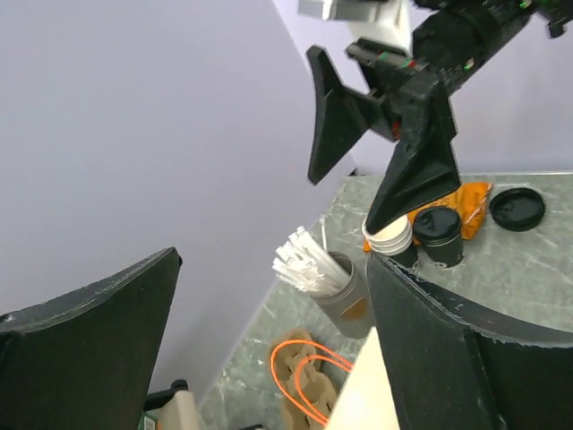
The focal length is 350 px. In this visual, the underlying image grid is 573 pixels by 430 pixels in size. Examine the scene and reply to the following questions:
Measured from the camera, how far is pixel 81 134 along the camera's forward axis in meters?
0.583

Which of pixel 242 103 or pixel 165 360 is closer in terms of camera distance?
pixel 165 360

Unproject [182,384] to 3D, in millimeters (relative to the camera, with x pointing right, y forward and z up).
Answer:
(-157, 531, -256)

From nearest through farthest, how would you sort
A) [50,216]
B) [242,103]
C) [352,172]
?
[50,216] → [242,103] → [352,172]

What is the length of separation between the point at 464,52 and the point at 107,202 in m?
0.589

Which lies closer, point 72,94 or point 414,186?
point 414,186

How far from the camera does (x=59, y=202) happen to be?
0.571 metres

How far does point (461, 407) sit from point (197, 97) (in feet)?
2.445

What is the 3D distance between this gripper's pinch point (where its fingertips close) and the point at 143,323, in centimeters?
5.6

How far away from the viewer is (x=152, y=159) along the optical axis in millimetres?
671

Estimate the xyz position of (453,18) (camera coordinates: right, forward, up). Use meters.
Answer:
(0.124, 0.256, 0.147)

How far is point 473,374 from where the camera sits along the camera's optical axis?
66 mm

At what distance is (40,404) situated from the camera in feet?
0.226

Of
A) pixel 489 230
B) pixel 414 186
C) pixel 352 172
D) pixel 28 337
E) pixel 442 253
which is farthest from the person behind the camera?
pixel 352 172

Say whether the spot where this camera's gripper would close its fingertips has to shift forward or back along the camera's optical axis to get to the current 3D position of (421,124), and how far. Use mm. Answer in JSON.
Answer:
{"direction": "forward", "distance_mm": 69}

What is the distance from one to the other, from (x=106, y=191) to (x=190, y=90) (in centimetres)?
26.1

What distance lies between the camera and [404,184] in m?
0.260

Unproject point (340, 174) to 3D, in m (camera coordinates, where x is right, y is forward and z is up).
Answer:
(0.170, 1.080, 0.132)

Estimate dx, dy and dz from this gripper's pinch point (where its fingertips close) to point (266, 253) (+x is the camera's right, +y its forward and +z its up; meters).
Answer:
(-0.043, 0.751, -0.076)

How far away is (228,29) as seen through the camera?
75.6 cm

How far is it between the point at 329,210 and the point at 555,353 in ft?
3.229

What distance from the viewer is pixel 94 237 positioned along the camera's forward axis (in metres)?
0.613

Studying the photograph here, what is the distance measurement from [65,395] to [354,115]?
1.010ft

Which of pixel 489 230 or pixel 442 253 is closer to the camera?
pixel 442 253

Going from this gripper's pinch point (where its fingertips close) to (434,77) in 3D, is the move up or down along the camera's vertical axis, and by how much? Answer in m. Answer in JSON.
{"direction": "up", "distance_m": 0.100}

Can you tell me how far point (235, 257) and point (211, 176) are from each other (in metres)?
0.200

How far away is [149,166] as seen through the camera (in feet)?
2.191
